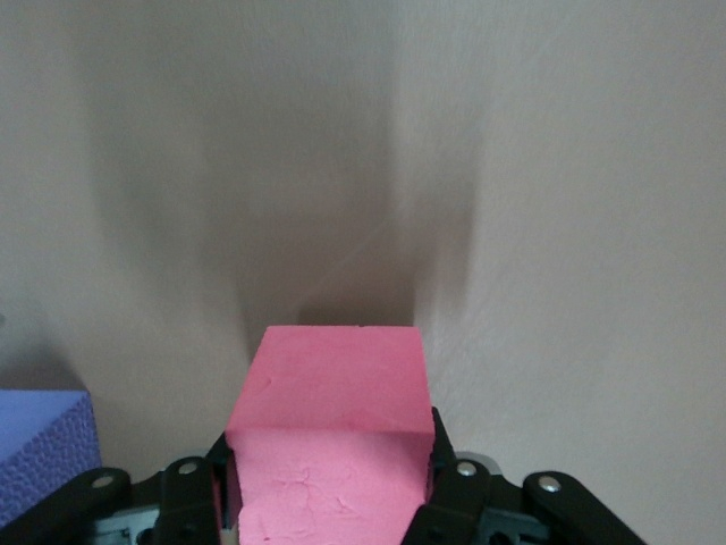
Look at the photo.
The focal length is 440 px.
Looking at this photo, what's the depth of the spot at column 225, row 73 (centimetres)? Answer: about 15.8 centimeters
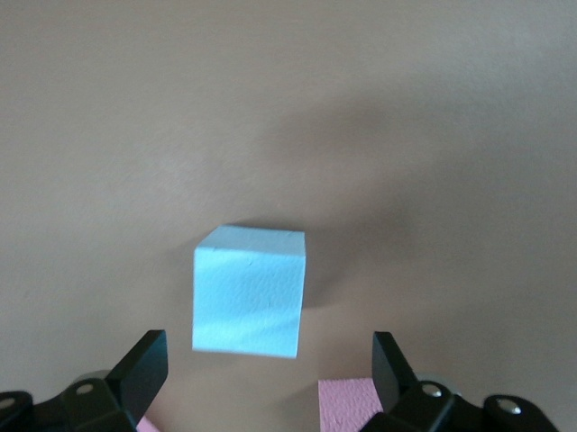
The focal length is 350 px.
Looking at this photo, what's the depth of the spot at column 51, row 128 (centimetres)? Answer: about 23.3 centimeters
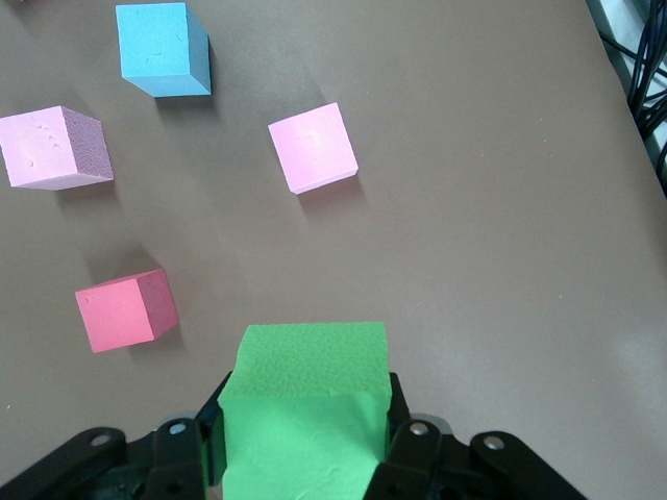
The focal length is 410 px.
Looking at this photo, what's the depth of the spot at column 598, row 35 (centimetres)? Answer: about 39.5 centimeters
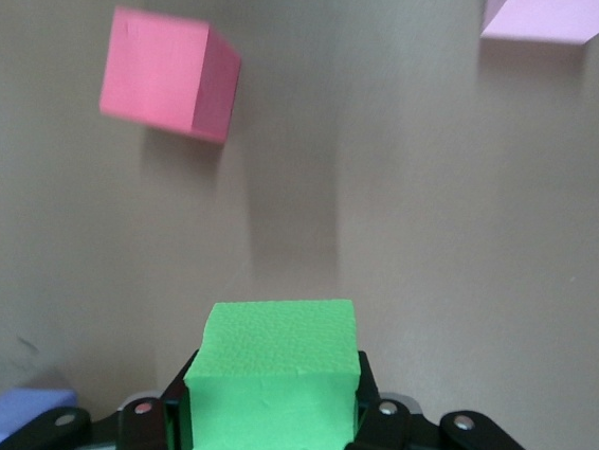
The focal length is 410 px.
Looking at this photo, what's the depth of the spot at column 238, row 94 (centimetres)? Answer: about 29.2 centimeters
